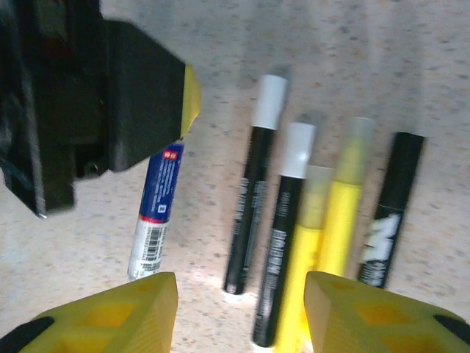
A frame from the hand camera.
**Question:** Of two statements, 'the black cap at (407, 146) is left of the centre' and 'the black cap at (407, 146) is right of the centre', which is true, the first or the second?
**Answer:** the second

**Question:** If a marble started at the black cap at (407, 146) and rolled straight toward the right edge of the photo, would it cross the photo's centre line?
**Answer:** no

